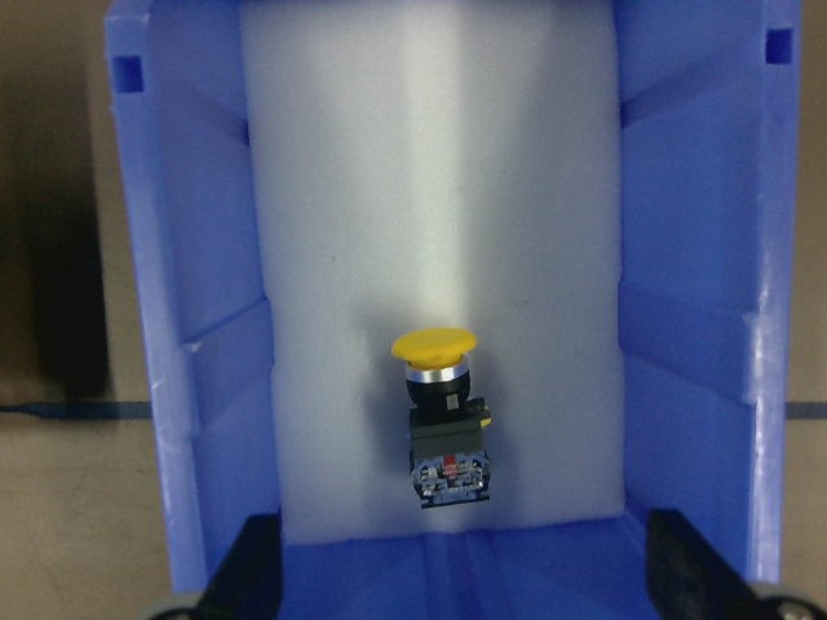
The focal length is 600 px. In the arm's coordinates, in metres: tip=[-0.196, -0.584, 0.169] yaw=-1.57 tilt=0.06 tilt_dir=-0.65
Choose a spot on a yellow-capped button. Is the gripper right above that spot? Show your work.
Yellow-capped button: pixel (439, 415)
Going straight down, the gripper lands at: (435, 426)
Gap right in the image: about 0.002 m
Gap up in the image: about 0.004 m
Image right, in the arm's axes = (cos(yaw), sin(yaw)) = (cos(-1.57), sin(-1.57)) = (0.001, -1.000)
Image up, in the arm's axes = (-sin(yaw), cos(yaw)) = (1.000, 0.001)
Move = gap right * image right + gap up * image up = 0.002 * (0.001, -1.000) + 0.004 * (1.000, 0.001) = (0.004, -0.002) m
Goal = tip + move = (-0.196, -0.584) + (0.004, -0.002) = (-0.192, -0.586) m
Length of the move = sqrt(0.004^2 + (-0.002)^2) = 0.004 m
Lined up (within 0.02 m)? 0.004 < 0.02, so yes
